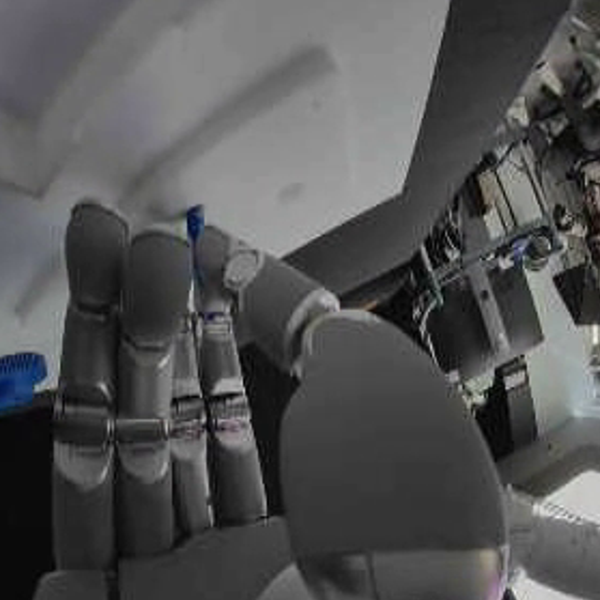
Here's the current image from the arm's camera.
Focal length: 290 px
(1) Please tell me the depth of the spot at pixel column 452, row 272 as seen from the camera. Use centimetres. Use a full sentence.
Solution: The spot at pixel column 452, row 272 is at a depth of 115.5 centimetres.
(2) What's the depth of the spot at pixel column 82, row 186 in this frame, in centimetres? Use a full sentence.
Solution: The spot at pixel column 82, row 186 is at a depth of 7.9 centimetres.
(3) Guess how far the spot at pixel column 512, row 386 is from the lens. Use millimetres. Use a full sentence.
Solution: From the lens, the spot at pixel column 512, row 386 is about 2934 millimetres away.
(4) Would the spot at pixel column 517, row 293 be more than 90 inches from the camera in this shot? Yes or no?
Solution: No.
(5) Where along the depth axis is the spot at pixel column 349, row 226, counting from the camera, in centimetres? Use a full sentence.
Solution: In camera coordinates, the spot at pixel column 349, row 226 has a depth of 27.3 centimetres.
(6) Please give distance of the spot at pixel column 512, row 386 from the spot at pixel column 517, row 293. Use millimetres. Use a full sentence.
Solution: The distance of the spot at pixel column 512, row 386 from the spot at pixel column 517, row 293 is about 2580 millimetres.
